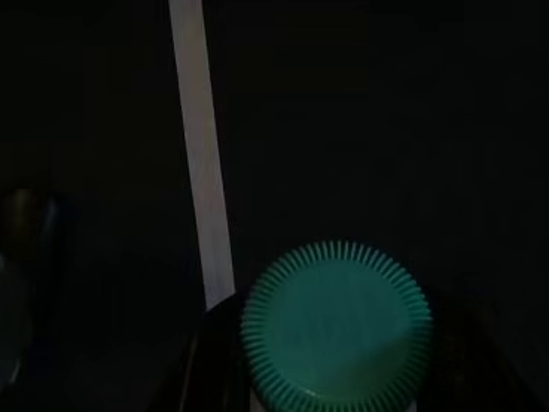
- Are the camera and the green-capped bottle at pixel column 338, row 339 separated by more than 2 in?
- Yep.
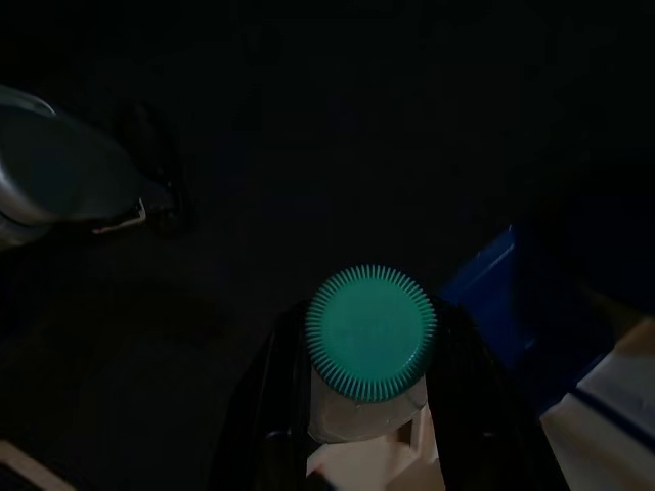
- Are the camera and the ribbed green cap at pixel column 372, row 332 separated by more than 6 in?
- Nope.
